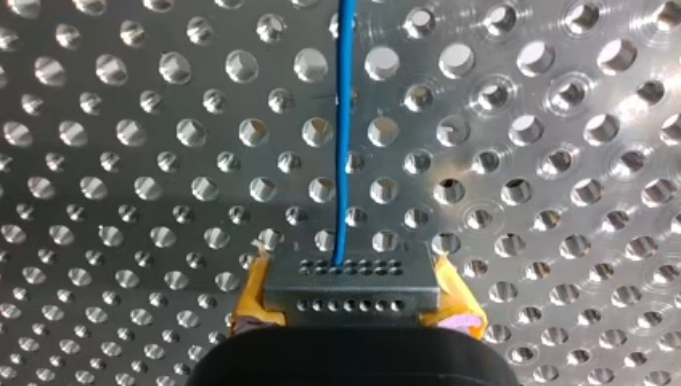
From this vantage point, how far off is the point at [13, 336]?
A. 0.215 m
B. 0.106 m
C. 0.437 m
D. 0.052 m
A
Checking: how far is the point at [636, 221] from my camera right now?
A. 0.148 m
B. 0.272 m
A
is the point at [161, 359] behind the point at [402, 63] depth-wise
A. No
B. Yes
B
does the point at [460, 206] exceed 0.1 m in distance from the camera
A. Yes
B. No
A
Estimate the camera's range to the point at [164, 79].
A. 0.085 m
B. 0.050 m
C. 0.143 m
C
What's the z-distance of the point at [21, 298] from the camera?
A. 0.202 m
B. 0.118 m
A
